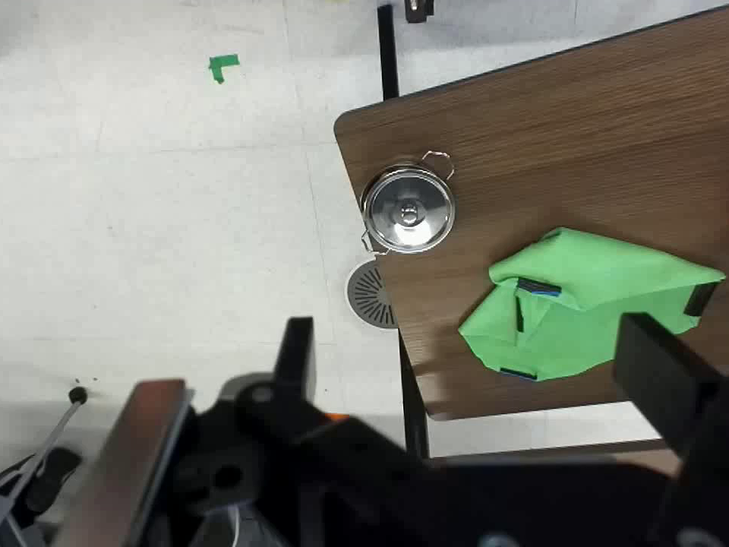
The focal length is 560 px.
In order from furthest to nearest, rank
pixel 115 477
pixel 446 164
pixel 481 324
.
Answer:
pixel 481 324 > pixel 446 164 > pixel 115 477

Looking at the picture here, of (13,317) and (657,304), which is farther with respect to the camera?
(13,317)

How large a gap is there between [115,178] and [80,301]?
0.51 metres

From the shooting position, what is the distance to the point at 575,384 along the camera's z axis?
0.73 meters

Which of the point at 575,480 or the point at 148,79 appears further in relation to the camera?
the point at 148,79

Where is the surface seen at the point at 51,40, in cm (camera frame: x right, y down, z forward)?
(-79.0, -58.8, 142.4)

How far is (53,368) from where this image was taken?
6.800ft

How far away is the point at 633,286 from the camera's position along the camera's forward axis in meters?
0.64

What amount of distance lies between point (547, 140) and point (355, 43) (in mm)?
834

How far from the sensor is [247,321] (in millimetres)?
1794

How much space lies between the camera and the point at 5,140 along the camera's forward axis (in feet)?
5.26

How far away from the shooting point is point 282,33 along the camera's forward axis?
130.5cm

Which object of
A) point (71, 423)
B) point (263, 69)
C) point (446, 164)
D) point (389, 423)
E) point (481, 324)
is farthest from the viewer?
point (71, 423)

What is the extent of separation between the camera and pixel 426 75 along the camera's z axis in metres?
1.28

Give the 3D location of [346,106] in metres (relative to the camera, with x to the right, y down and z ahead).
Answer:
(-0.044, -0.411, 1.375)

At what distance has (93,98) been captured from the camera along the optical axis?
1.48m

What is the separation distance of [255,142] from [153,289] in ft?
2.11

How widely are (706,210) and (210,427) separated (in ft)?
2.06

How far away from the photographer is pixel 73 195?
1.66 meters

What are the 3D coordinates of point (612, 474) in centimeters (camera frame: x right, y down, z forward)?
(4.0, 3.2, 8.8)

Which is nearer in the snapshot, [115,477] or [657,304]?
[115,477]

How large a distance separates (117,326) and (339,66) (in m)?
1.18

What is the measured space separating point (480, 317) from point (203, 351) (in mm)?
1394
